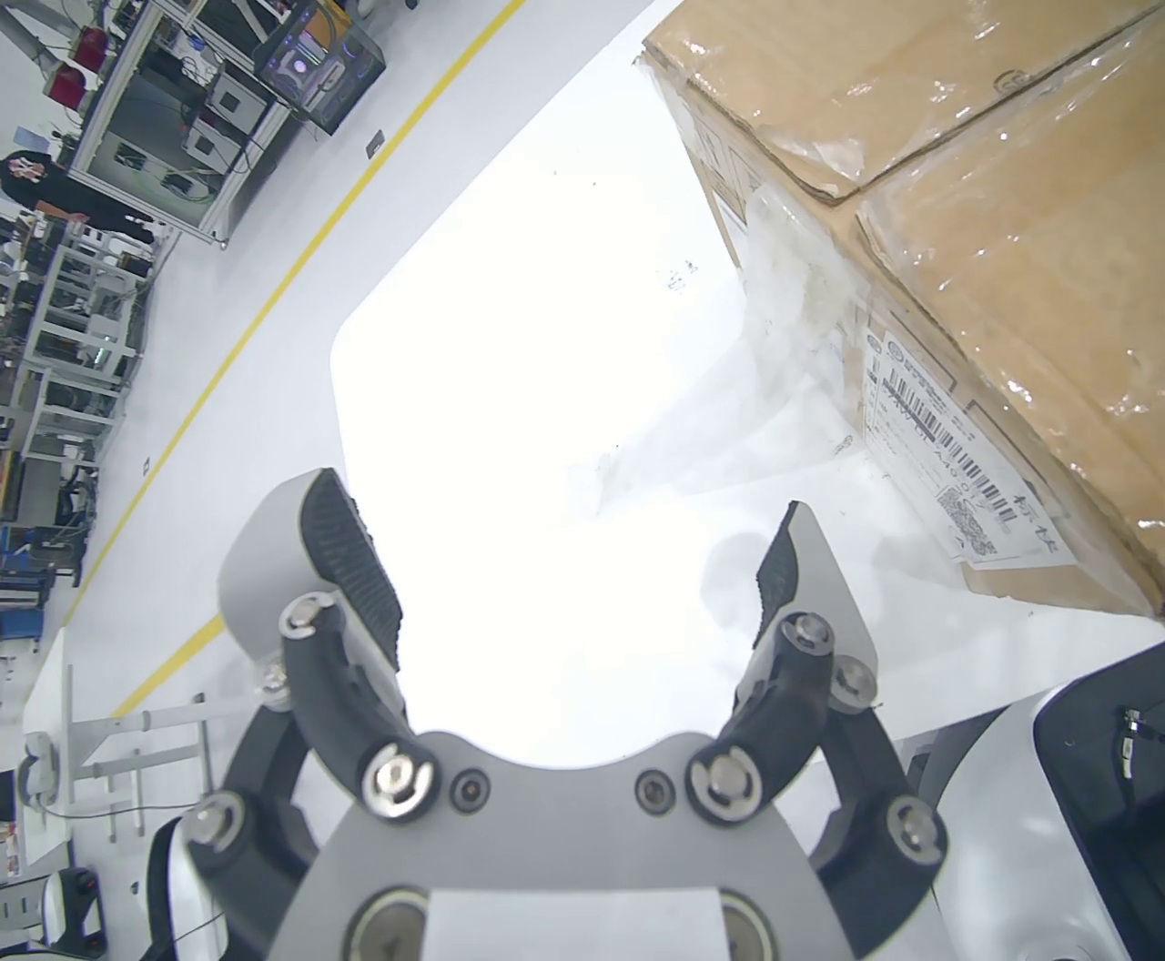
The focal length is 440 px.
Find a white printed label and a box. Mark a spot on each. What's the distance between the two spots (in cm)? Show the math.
White printed label: at (965, 489), depth ≈ 13.3 cm
Box: at (795, 168), depth ≈ 12.0 cm
Offset across the image ≈ 11.1 cm
Depth offset = 13.3 - 12.0 = 1.3 cm
Total distance = √(offset across the image² + depth offset²) = √(11.1² + 1.3²) = 11.2 cm
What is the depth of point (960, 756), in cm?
46.8
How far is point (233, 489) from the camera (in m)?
2.04
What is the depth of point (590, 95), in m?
0.40
